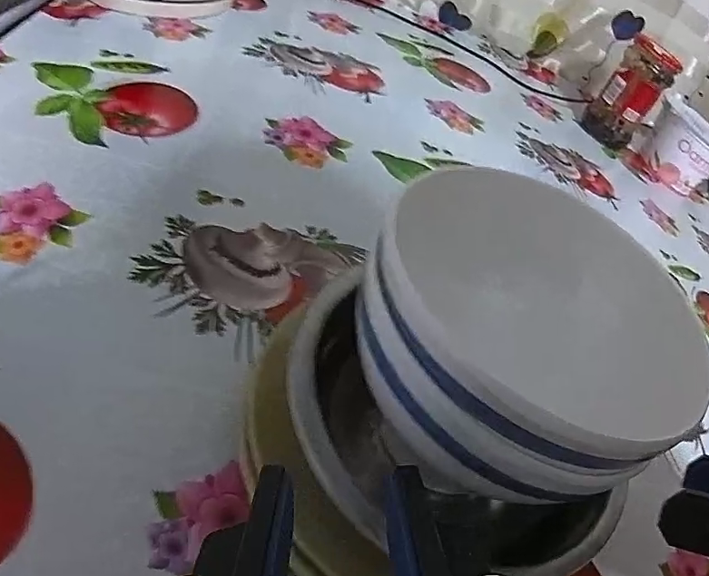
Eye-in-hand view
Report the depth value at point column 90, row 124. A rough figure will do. I'd say 29 cm.
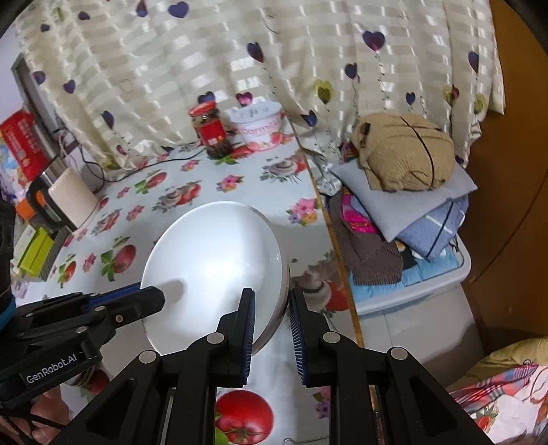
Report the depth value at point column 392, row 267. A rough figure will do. I'd say 51 cm.
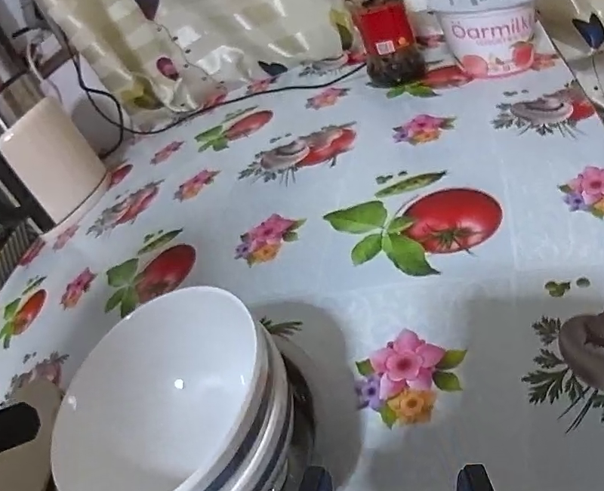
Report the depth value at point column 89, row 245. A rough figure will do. I'd say 53 cm.
